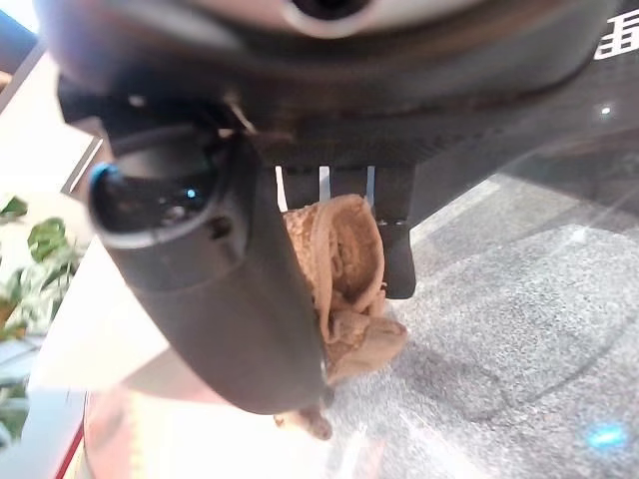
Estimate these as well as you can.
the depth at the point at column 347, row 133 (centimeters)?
6.1 centimeters
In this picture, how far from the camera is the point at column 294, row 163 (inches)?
2.9 inches
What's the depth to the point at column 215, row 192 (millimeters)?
54 millimeters
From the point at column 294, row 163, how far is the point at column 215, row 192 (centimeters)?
2.5 centimeters
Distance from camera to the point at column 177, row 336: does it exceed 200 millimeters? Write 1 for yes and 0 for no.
0
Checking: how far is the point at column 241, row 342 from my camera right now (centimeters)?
7.1 centimeters
